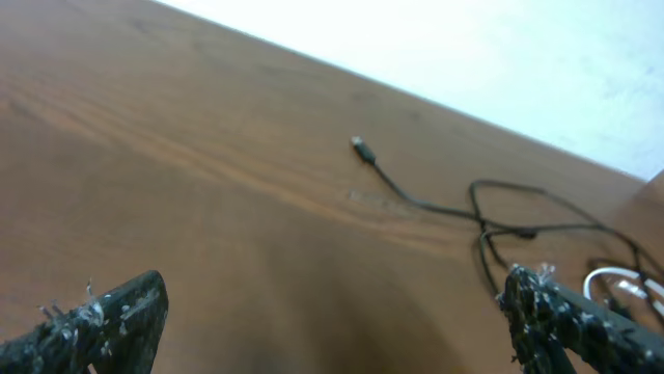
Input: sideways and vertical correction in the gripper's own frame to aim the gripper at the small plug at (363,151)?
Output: 3.8 centimeters right / 5.4 centimeters down
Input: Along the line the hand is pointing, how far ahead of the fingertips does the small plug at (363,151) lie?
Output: 29.9 centimeters
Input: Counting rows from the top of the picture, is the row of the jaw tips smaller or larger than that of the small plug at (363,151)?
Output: larger
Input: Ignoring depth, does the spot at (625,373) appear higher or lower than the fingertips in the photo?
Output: lower
